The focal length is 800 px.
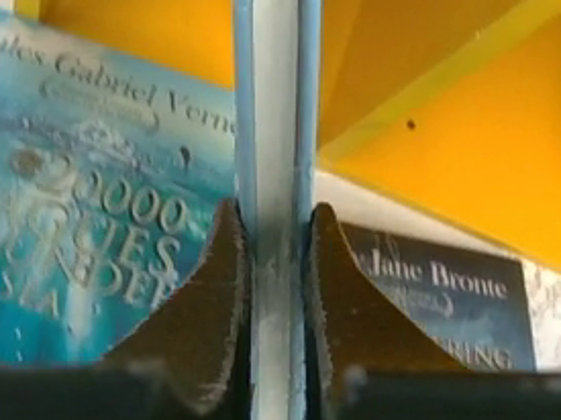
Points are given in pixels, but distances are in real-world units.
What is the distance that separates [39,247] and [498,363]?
0.714 feet

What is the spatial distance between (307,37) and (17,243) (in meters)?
0.234

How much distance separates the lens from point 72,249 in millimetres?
319

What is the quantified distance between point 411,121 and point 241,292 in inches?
13.22

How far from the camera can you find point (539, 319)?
440mm

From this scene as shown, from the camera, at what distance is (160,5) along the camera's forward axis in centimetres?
39.4

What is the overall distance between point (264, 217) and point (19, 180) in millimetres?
222

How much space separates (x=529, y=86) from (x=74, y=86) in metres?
0.261

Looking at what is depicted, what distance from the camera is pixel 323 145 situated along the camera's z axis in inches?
15.12

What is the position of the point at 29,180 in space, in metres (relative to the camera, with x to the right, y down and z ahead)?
(-0.102, -0.013, 0.325)

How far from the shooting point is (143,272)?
0.324 m

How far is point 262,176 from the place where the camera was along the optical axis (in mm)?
123

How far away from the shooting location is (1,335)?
0.986ft

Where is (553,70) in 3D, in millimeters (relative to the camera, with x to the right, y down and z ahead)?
(163, -83, 466)

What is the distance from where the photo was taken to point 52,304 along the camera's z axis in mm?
310

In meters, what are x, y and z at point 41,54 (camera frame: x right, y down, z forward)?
(-0.105, -0.069, 0.347)

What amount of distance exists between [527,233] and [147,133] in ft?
0.712

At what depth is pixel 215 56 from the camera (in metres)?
0.398
